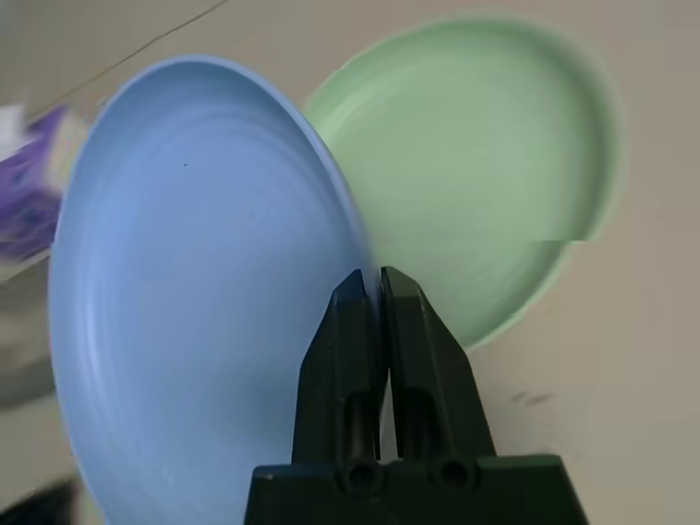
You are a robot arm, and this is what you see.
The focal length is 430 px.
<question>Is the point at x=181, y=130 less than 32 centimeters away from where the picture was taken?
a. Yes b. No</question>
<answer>a</answer>
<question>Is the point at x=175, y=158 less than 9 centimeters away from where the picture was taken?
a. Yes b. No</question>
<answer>b</answer>
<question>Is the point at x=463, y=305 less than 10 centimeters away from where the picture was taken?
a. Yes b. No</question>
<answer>b</answer>
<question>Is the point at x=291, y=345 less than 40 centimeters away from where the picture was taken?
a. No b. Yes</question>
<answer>b</answer>
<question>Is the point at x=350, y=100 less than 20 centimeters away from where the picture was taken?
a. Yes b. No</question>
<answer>b</answer>
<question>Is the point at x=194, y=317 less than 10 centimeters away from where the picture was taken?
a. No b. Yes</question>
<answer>a</answer>
